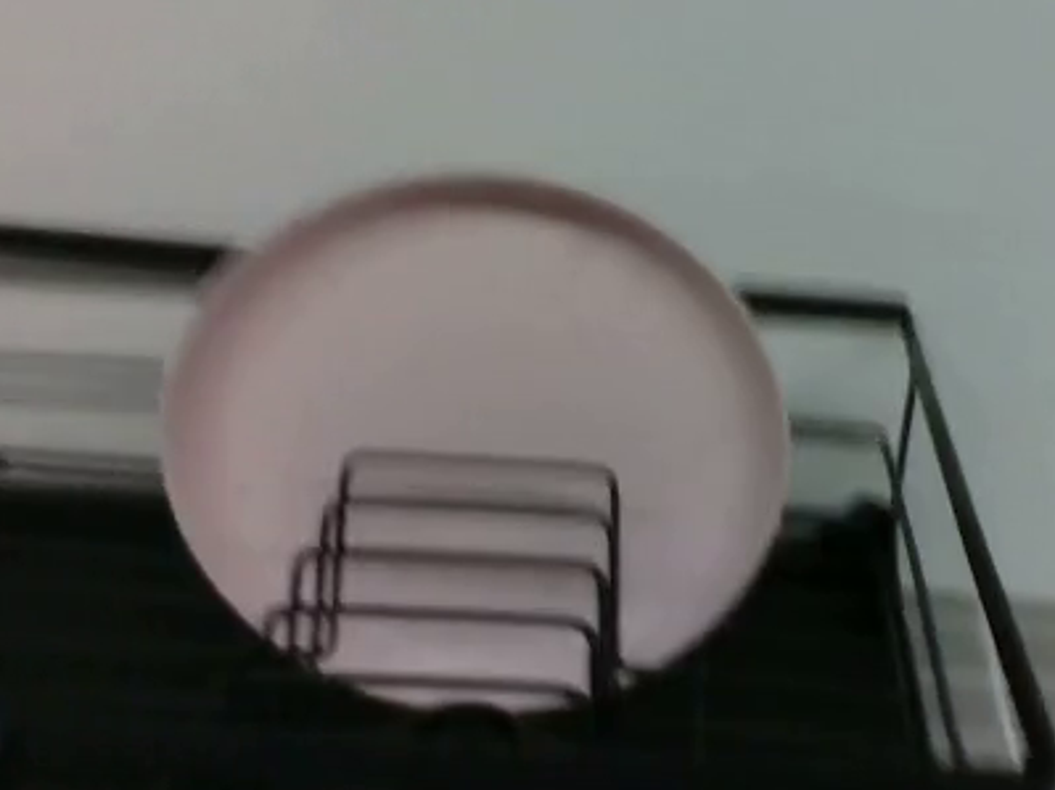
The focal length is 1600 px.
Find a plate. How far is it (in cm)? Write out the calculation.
Pixel: (490, 344)
Endpoints: (165, 443), (789, 443)
Size in the image = 789 − 165 = 624 px
Physical size ≈ 18.3 cm
Distance from the camera = focal length × physical size ÷ size in the image = 1600 × 18.3 ÷ 624 = 46.9 cm
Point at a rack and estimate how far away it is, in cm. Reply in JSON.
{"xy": [725, 738], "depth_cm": 46.5}
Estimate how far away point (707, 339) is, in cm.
48.3
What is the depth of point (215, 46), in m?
0.533
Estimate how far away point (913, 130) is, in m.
0.538
